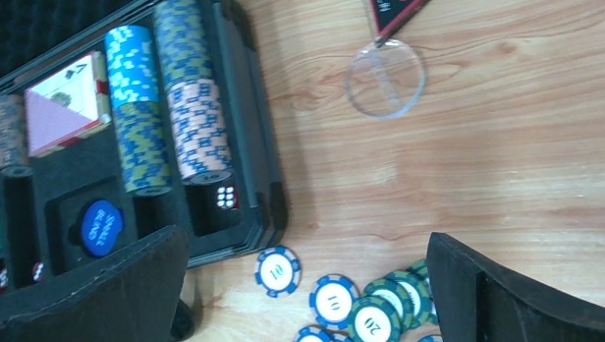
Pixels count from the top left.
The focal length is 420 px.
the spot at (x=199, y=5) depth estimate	12.9 inches
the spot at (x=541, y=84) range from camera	10.4 inches
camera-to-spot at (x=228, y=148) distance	11.8 inches
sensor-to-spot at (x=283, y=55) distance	13.8 inches
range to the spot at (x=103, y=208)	14.5 inches
